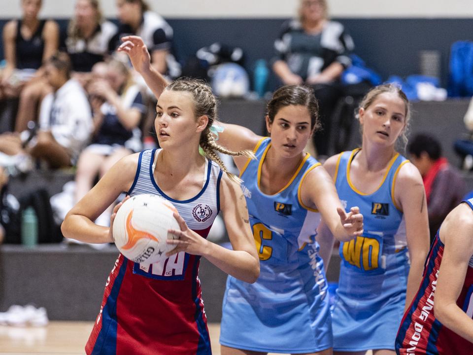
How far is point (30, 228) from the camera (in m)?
11.35
